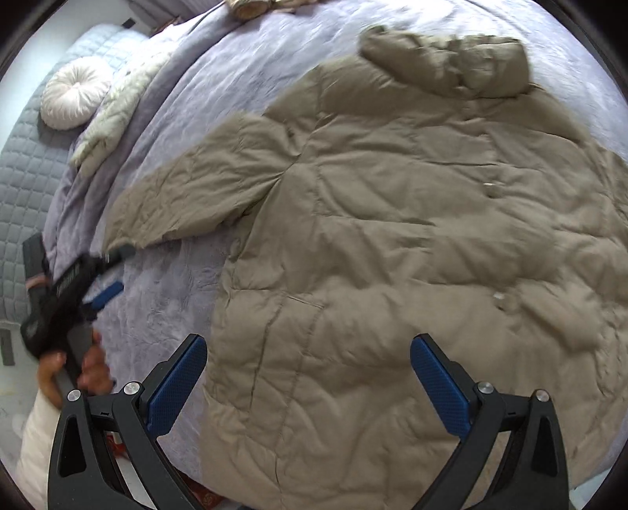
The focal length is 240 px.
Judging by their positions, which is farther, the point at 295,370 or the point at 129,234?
the point at 129,234

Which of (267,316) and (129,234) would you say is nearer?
(267,316)

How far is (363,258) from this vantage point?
206mm

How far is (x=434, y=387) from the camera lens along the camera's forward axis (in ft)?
0.264

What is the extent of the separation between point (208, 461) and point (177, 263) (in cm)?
26.9

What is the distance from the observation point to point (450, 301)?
162 mm

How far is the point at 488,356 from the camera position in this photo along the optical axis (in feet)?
0.444

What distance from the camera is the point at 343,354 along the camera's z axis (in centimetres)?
18.5

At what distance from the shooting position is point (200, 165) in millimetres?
302

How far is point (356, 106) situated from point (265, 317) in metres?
0.247

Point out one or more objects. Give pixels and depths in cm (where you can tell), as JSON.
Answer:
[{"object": "tan padded coat", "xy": [393, 243], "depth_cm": 20.0}, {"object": "lavender blanket", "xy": [164, 282], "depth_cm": 31.8}, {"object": "cream fleecy garment", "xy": [114, 118]}, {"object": "round white cushion", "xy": [74, 96]}]

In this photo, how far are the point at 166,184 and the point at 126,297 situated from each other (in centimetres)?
21.6

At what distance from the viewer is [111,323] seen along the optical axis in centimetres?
36.1

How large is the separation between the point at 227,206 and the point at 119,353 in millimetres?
363

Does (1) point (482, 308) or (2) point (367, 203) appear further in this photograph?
(2) point (367, 203)

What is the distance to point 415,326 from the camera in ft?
0.529

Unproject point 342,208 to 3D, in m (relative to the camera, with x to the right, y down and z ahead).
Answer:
(0.033, -0.055, 0.221)

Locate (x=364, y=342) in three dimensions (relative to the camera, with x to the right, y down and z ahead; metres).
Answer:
(0.044, 0.058, 0.177)
